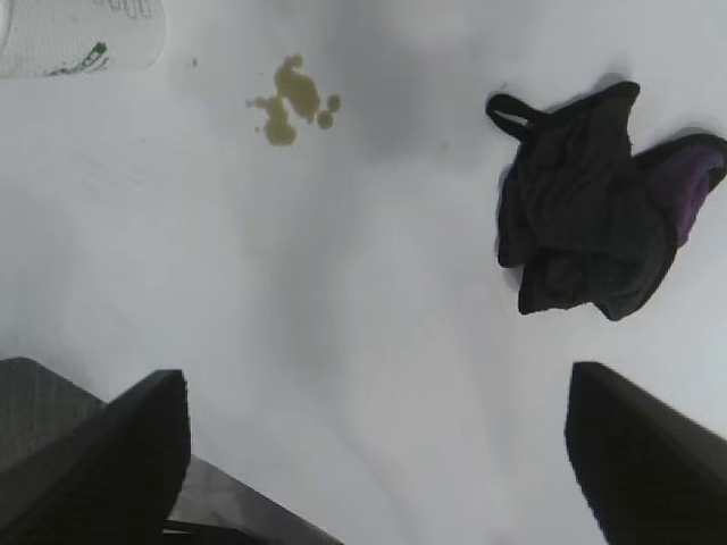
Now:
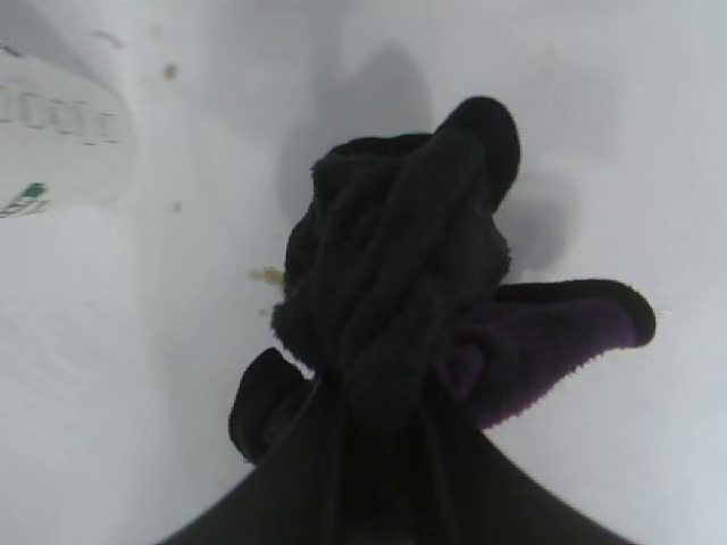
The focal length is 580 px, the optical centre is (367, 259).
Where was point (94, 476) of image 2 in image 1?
[161, 261]
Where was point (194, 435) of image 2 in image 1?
[223, 224]
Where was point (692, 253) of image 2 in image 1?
[526, 49]
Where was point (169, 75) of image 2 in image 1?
out of view
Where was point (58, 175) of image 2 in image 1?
[113, 38]
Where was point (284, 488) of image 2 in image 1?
on the gripper
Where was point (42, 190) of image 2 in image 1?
[105, 48]
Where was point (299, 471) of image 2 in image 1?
on the gripper
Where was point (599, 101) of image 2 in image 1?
out of view
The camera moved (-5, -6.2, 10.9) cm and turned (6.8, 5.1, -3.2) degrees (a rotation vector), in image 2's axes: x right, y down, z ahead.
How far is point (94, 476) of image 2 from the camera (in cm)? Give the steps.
Match in image 1: (161, 261)
Lens distortion: small
Corrected for the turn = (161, 261) rotated by (-6.8, -5.1, 3.2) degrees = (97, 318)
Disparity in y = 318 - 476 = -158 px
Pixels from centre = 318 - 259 = 59 px
Depth = (focal length * move down - pixels from centre * move ahead) / disparity = (580 * (-6.2) - 59 * 10.9) / (-158) = (-3596 - 643.1) / (-158) = -4239.1 / (-158) = 26.8 cm
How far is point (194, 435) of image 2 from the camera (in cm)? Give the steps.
Match in image 1: (223, 224)
Lens distortion: small
Corrected for the turn = (223, 224) rotated by (-6.8, -5.1, 3.2) degrees = (167, 283)
Disparity in y = 283 - 435 = -152 px
Pixels from centre = 283 - 259 = 24 px
Depth = (focal length * move down - pixels from centre * move ahead) / disparity = (580 * (-6.2) - 24 * 10.9) / (-152) = (-3596 - 261.6) / (-152) = -3857.6 / (-152) = 25.4 cm
